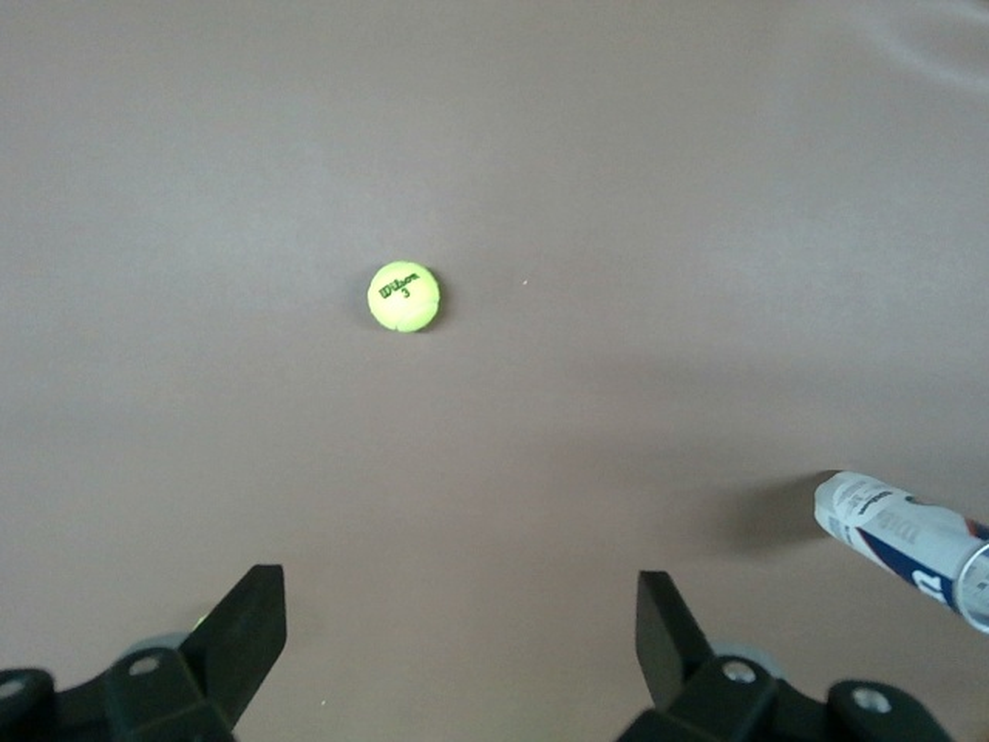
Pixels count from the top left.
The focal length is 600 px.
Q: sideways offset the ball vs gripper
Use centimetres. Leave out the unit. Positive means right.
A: -8.1
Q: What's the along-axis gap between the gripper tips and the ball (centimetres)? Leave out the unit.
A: 41.5
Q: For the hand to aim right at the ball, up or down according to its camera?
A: up
